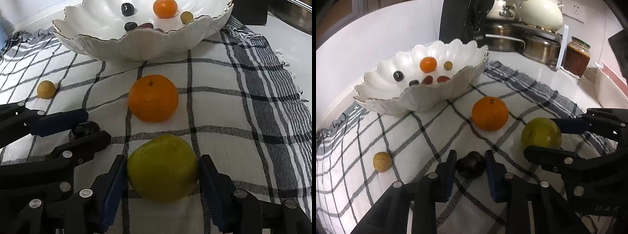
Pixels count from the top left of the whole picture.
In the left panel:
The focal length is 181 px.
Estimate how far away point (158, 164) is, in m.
0.101
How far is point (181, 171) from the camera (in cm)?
10.1
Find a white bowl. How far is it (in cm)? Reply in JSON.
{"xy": [131, 49], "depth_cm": 17.8}
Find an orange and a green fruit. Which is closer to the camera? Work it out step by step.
Orange: pixel (153, 98), depth ~ 15.2 cm
Green fruit: pixel (162, 167), depth ~ 10.1 cm
Comparison: 10.1 < 15.2
Closer: green fruit
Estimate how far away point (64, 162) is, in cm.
10.3
